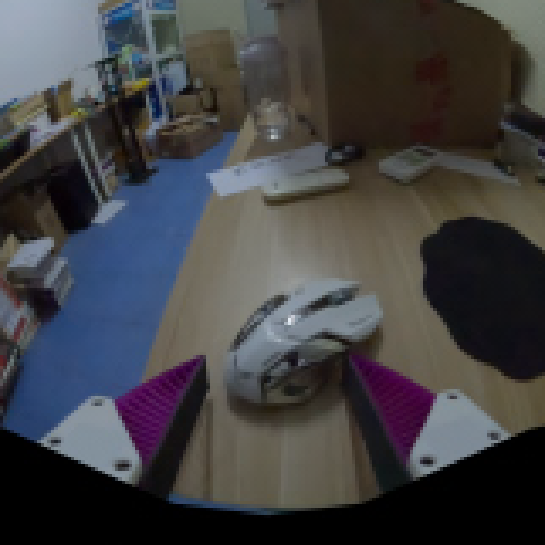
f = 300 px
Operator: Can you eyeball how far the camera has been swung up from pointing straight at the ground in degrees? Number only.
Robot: 46
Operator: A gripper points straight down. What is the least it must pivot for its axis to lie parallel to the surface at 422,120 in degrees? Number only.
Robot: 3
